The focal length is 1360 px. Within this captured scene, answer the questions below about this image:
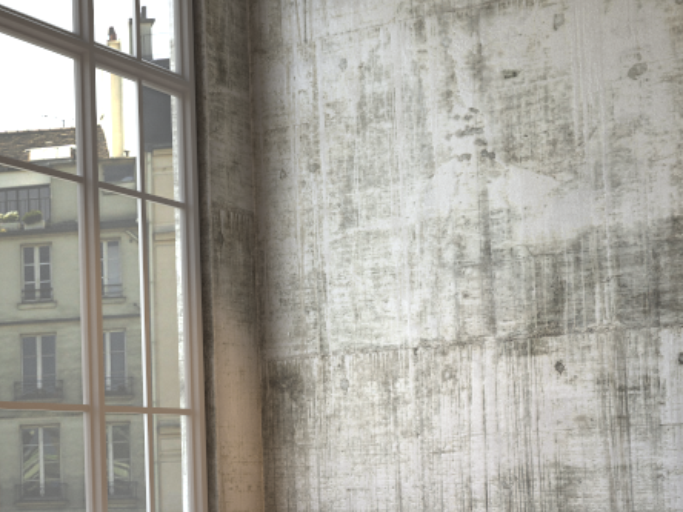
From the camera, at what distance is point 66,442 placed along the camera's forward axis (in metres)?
6.05

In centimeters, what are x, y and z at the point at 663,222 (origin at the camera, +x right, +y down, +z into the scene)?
(148, -16, 624)

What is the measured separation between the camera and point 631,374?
6225mm

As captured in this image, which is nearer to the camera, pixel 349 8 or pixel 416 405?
pixel 416 405

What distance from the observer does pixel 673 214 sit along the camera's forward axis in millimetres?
6225

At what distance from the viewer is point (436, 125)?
6.91m

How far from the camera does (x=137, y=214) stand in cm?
668

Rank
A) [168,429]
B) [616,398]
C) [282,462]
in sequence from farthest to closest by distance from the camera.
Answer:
[282,462] → [168,429] → [616,398]

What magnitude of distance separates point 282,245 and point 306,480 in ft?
4.11

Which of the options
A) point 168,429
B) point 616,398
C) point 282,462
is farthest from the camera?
point 282,462

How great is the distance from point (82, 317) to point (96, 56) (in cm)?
122

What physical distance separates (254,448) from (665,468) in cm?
221

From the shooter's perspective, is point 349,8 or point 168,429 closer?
point 168,429

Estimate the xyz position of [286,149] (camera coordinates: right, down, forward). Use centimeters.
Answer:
(-28, -55, 736)

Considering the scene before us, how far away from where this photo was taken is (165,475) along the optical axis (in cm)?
661

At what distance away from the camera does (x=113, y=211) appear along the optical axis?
21.4ft

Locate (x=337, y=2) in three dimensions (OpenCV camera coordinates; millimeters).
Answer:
(-13, -1303, 7303)

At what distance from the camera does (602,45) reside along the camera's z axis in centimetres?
651

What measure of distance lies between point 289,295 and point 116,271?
1.09 meters

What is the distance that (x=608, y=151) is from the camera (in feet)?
21.1

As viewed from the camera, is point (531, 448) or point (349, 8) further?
point (349, 8)

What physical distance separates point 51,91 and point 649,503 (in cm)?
327

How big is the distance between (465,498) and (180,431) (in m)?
1.45
